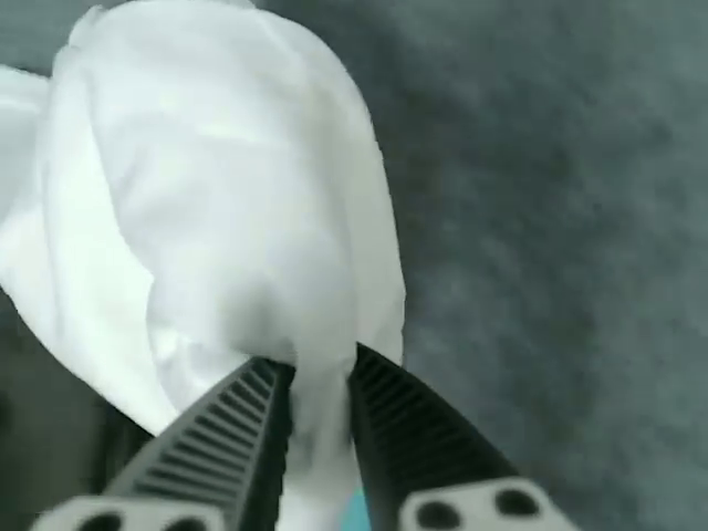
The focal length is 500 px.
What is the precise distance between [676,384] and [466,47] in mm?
179

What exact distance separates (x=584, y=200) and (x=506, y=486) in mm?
175

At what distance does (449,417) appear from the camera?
9.8 centimetres

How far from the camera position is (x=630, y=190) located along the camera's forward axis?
0.719 ft

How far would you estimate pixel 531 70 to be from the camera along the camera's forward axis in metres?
0.21

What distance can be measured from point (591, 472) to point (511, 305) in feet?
0.29

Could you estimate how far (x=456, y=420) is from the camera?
3.81 inches

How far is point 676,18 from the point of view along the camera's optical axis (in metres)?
0.21

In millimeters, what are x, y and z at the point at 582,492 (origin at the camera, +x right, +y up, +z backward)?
(108, -106, -236)

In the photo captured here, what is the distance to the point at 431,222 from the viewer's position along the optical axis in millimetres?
220

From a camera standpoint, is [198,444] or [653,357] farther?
[653,357]

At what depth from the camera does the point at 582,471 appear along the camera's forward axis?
0.768 feet

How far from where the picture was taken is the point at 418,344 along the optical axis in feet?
0.74

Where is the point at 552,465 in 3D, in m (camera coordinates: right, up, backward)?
(0.093, -0.092, -0.234)

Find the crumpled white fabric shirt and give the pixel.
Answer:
(221, 188)

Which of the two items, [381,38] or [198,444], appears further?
[381,38]

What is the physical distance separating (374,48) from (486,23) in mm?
48

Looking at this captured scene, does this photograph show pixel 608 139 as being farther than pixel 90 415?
Yes
